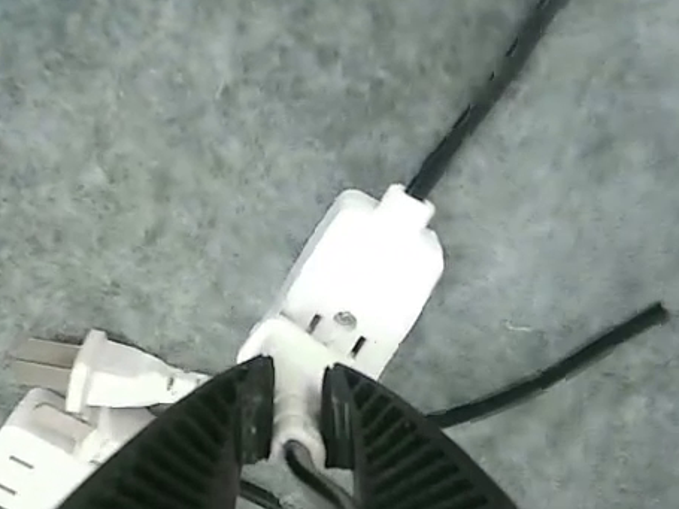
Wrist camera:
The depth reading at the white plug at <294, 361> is 13.9 centimetres.
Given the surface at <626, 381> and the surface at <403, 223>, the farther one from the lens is the surface at <626, 381>.
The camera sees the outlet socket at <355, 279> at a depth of 14.2 centimetres.
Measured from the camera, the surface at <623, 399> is 18.4 centimetres away.
